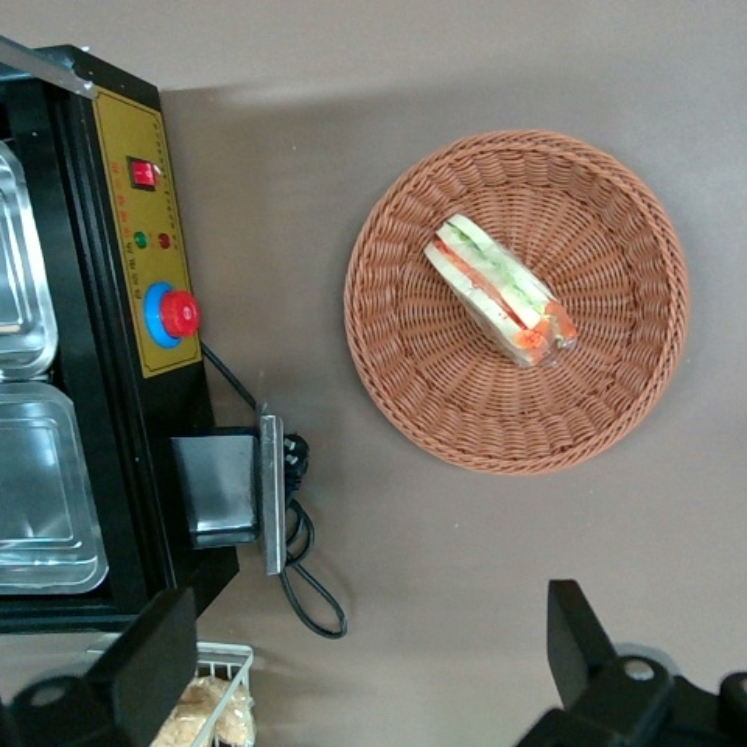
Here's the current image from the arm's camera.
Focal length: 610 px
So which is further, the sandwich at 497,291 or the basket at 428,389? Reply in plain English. The basket, I'd say.
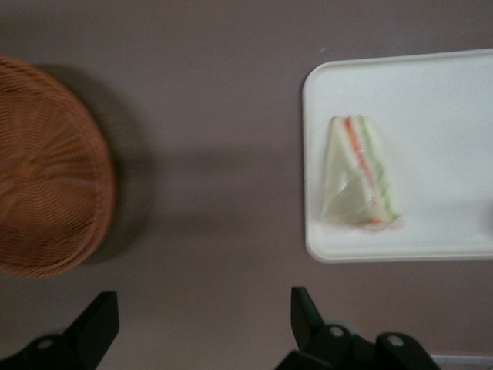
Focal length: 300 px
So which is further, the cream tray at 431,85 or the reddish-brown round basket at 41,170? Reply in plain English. The reddish-brown round basket, I'd say.
